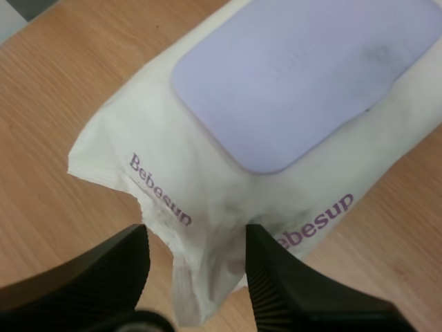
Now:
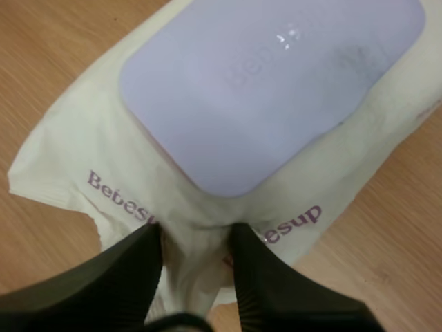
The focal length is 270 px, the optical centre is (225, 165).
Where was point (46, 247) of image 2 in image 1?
[93, 227]
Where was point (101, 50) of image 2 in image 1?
[144, 54]
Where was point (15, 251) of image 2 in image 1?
[67, 228]
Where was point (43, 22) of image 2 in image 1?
[95, 29]
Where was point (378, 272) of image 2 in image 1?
[394, 269]
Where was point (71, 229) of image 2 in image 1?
[114, 213]
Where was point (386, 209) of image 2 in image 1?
[405, 210]
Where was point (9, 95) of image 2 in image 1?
[65, 93]
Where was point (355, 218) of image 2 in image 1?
[374, 217]
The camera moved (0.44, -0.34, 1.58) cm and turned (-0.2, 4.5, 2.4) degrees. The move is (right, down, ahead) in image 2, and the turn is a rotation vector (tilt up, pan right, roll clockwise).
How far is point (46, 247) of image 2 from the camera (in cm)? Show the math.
Match in image 1: (93, 227)
Lens distortion: small
With the camera's turn undone = (93, 227) rotated by (0.2, -4.5, -2.4) degrees = (69, 235)
Parallax in x = 69 - 46 = 23 px
Pixels from centre = 69 - 225 = -156 px
Depth = (focal length * move right - pixels from centre * move ahead) / parallax = (270 * 0.44 - (-156) * 1.58) / 23 = (118.8 - (-246.48)) / 23 = 365.28 / 23 = 15.9 cm
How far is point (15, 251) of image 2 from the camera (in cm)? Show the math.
Match in image 1: (67, 228)
Lens distortion: small
With the camera's turn undone = (67, 228) rotated by (0.2, -4.5, -2.4) degrees = (40, 238)
Parallax in x = 40 - 15 = 25 px
Pixels from centre = 40 - 225 = -185 px
Depth = (focal length * move right - pixels from centre * move ahead) / parallax = (270 * 0.44 - (-185) * 1.58) / 25 = (118.8 - (-292.3)) / 25 = 411.1 / 25 = 16.4 cm
